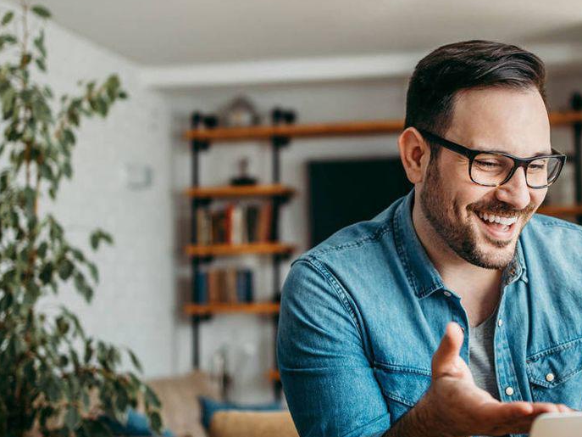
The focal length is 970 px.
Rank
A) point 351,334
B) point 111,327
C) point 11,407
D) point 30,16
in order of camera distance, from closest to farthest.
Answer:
1. point 351,334
2. point 11,407
3. point 30,16
4. point 111,327

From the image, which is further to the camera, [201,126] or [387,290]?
[201,126]

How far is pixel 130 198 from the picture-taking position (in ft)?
18.8

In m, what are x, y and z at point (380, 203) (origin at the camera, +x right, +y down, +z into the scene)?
(0.55, -0.09, 5.85)

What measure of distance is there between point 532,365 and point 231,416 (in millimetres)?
1267

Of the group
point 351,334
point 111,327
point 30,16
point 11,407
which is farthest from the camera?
point 111,327

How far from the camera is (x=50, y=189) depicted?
10.1 feet

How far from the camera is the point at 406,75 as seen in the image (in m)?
5.60

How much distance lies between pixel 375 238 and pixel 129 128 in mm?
4345

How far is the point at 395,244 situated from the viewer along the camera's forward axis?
1576 millimetres

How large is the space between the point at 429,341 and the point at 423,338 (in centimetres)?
1

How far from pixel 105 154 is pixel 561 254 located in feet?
13.5

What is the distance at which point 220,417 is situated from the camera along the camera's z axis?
8.55 feet

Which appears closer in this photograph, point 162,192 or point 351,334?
point 351,334

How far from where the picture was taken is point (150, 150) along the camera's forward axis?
19.8ft

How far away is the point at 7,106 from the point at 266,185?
3.25 meters

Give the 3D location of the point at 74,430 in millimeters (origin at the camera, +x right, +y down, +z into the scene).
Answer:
(-615, 605, 2851)

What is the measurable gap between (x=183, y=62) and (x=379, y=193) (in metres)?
1.39

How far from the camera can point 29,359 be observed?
111 inches

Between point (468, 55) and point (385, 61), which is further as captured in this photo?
point (385, 61)

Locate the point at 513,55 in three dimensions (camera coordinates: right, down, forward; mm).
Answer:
(347, -254, 1484)

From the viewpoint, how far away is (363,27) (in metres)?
4.95

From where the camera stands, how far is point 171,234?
6.29 m
